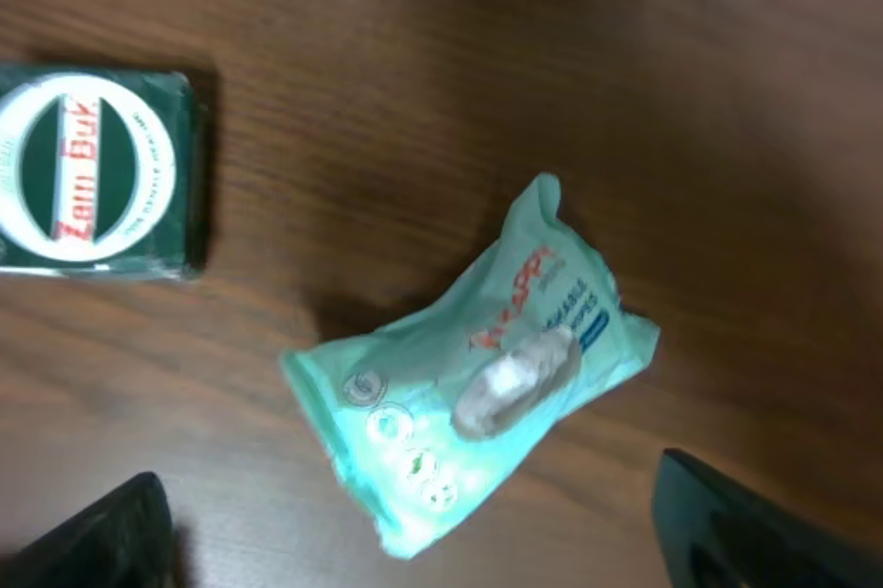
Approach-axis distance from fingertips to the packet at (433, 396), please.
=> 6.9 centimetres
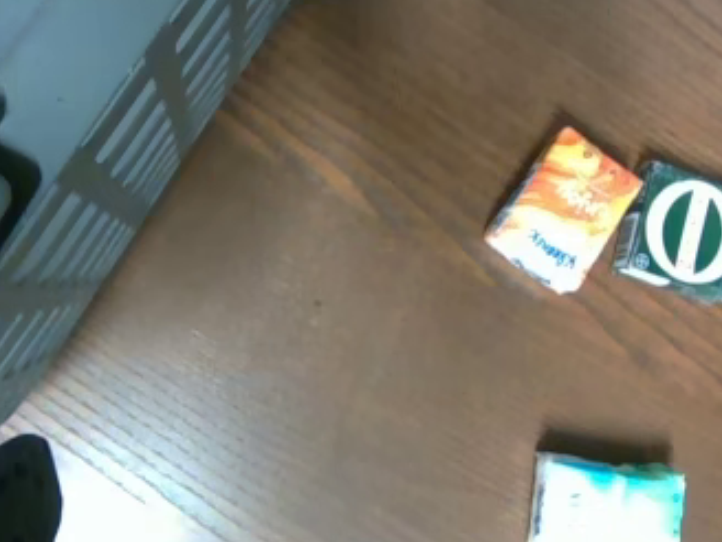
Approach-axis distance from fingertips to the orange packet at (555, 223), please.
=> 26.2 centimetres
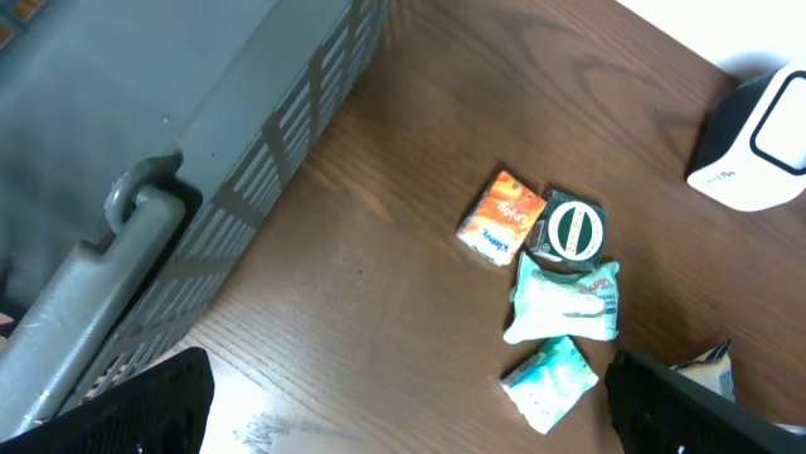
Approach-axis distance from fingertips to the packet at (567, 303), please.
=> 22.8 centimetres
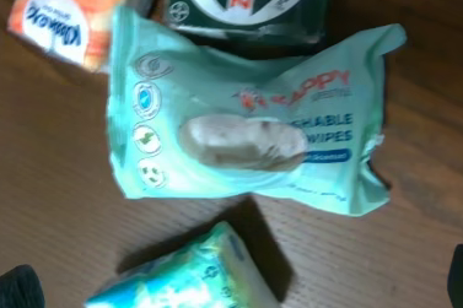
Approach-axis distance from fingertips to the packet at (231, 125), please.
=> 6.5 centimetres
